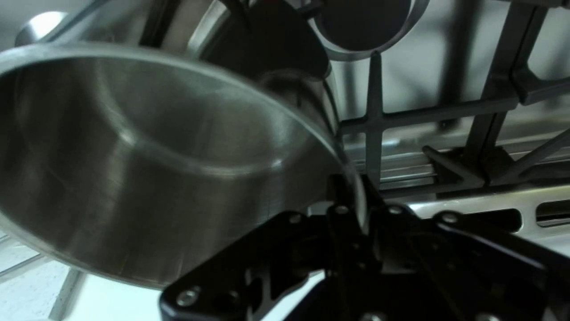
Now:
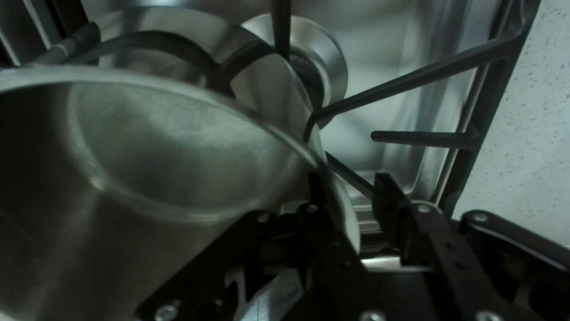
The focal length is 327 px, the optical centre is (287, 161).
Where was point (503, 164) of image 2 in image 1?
out of view
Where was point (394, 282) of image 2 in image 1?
on the gripper
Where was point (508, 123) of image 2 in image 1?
out of view
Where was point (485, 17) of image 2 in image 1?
out of view
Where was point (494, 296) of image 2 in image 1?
on the gripper
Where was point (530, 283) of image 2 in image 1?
on the gripper
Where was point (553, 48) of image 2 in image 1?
out of view
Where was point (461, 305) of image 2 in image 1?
on the gripper
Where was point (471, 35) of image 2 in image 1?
out of view
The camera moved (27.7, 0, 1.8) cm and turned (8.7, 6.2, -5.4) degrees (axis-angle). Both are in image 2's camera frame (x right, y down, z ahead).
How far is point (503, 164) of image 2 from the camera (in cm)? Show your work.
Match in image 1: out of view, so can't triangulate
Depth: about 29.5 cm
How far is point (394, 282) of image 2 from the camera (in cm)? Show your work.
Match in image 1: it moves with the camera, so can't triangulate
Depth: about 9.1 cm
